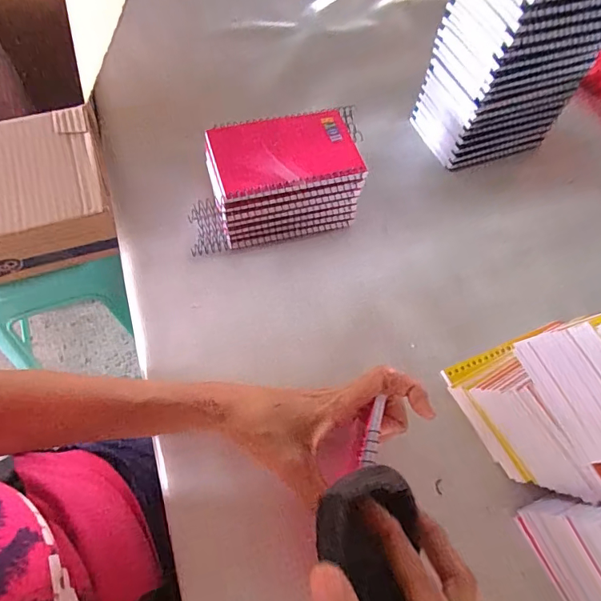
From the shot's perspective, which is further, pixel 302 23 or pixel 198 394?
pixel 302 23

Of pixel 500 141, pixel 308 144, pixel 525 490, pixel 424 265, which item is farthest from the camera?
pixel 500 141

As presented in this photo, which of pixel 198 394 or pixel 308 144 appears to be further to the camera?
pixel 308 144

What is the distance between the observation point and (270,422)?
1.023 feet

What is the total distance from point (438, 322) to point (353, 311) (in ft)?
0.264

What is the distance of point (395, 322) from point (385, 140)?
22.5 cm

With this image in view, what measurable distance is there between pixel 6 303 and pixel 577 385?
28.95 inches

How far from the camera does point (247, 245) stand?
437mm

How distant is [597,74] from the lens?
55.4 centimetres

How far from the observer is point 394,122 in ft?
1.768

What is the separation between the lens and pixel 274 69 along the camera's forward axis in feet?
1.868

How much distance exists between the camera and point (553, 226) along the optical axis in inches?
19.13

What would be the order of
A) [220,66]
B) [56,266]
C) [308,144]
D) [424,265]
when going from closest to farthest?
1. [308,144]
2. [424,265]
3. [220,66]
4. [56,266]

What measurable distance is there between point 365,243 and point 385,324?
0.280ft

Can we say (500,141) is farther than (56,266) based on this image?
No

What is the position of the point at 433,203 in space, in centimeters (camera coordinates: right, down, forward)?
(14.1, -10.5, 48.5)

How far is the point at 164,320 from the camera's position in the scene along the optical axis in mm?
398

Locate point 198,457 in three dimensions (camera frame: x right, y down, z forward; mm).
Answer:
(-78, 118, 339)

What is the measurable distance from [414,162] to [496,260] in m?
0.144

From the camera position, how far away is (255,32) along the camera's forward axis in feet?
1.877

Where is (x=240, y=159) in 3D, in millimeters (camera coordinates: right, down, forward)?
(-54, -125, 384)

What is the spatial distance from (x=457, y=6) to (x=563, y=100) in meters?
0.153

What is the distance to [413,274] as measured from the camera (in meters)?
0.444
